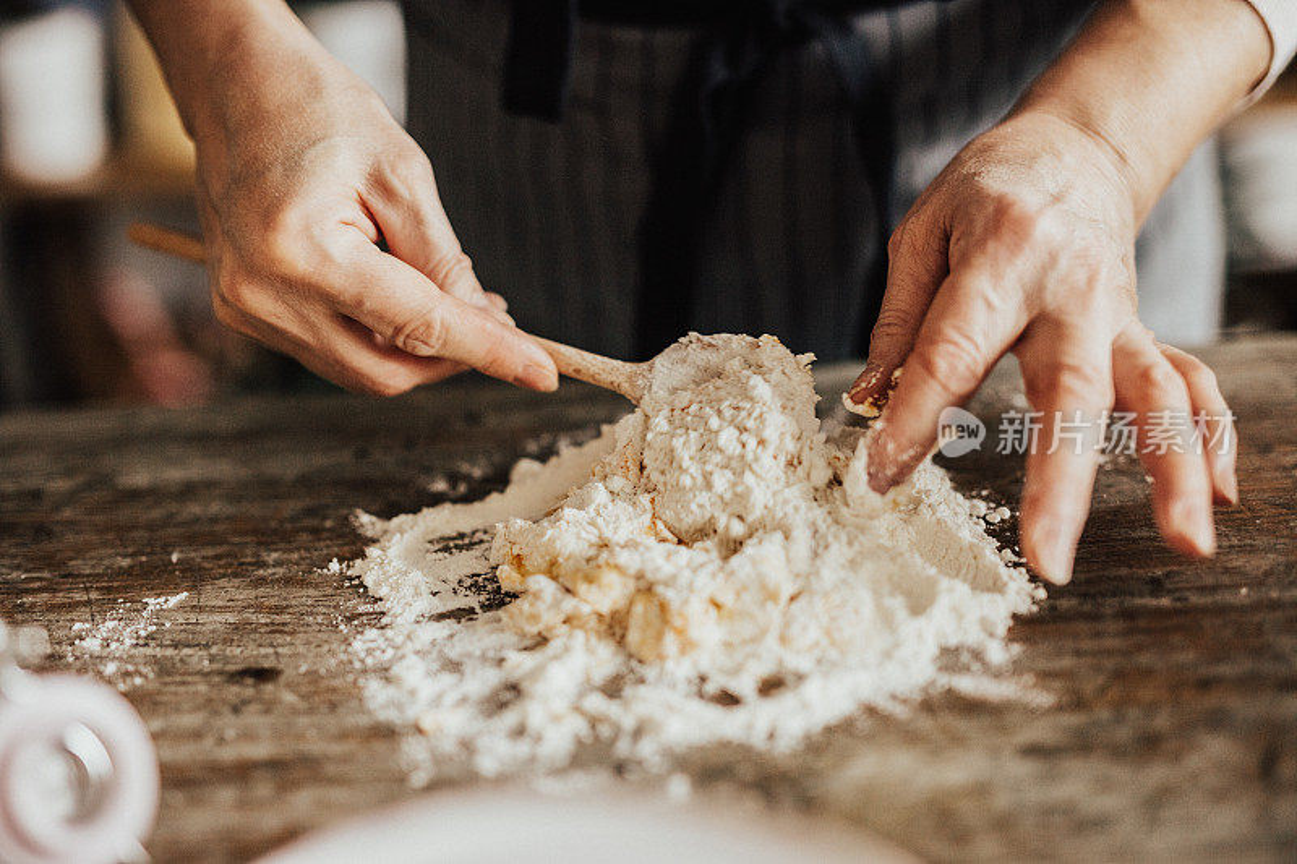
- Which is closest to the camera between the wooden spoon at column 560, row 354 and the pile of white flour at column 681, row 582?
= pile of white flour
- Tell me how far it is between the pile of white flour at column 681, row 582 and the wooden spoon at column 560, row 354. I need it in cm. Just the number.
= 12.6
